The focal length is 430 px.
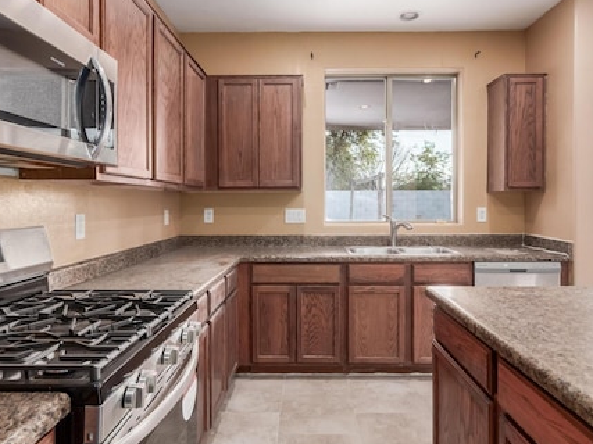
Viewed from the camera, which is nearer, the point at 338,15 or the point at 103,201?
the point at 103,201

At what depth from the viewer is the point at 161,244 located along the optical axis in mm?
3220

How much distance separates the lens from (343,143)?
384 cm

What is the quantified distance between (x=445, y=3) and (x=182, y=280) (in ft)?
8.66

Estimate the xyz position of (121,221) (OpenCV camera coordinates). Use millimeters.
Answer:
(-1059, -8, 2627)

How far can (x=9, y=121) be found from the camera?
1085mm

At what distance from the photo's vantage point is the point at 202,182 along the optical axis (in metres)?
3.24

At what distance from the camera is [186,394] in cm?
161

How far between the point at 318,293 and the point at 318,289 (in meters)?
0.03

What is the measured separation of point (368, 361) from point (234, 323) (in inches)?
39.7

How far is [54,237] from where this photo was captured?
6.37ft

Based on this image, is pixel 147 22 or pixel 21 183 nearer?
pixel 21 183

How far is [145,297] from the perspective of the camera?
1699mm

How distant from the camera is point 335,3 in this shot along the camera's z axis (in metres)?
3.03

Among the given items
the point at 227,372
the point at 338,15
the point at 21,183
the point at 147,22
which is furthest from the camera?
the point at 338,15

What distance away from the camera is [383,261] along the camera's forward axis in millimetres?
3086

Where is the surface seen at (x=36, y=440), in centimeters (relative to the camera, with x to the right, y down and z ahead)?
(-47, 39, 80)

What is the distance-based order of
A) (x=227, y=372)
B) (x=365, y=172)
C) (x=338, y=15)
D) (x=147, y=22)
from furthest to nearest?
(x=365, y=172)
(x=338, y=15)
(x=227, y=372)
(x=147, y=22)

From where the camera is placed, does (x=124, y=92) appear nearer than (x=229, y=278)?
Yes

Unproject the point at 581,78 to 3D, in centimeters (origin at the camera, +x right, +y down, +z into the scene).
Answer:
(192, -97, 287)

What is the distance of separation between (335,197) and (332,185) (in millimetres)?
114

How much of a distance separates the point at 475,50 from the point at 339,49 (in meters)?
1.15

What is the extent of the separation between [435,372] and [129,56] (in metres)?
1.95
